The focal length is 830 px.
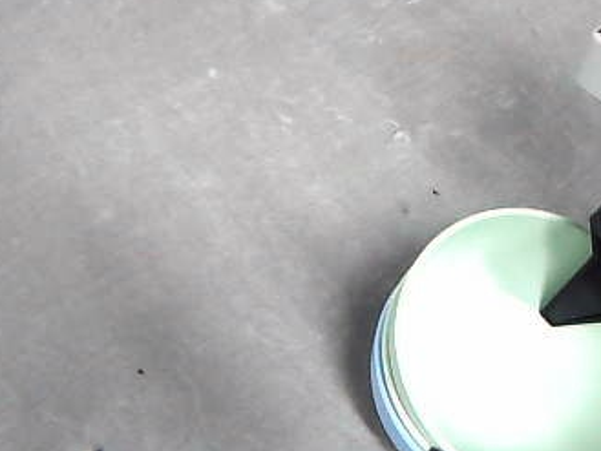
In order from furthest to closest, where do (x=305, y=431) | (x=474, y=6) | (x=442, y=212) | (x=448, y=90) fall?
(x=474, y=6) > (x=448, y=90) > (x=442, y=212) > (x=305, y=431)

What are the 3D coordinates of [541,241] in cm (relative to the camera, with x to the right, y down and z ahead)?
(12.3, 0.9, 43.1)

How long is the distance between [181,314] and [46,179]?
12.7 centimetres

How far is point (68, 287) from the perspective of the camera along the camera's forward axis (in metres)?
0.477

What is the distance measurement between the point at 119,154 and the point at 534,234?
0.259 meters

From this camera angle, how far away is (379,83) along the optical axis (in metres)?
0.579

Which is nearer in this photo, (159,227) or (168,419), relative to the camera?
(168,419)

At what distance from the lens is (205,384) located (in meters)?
0.452

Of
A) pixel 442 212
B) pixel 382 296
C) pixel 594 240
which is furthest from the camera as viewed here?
pixel 442 212

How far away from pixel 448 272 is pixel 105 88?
0.264 m

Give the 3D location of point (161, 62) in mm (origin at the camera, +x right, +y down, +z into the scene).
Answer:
(-94, -109, 573)

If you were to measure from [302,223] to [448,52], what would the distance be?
0.178 metres

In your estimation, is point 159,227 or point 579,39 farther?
point 579,39

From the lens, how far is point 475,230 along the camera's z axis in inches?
16.76

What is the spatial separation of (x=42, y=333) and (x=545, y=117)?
13.95 inches

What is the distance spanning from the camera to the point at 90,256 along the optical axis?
0.489m

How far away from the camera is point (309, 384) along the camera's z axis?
45.7cm

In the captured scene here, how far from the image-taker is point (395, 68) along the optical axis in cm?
58.7

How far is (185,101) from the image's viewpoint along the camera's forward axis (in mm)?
557

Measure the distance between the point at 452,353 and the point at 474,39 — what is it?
25.6cm

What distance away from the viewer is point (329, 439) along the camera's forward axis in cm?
44.2

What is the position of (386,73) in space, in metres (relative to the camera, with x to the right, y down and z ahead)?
(0.058, -0.103, 0.584)
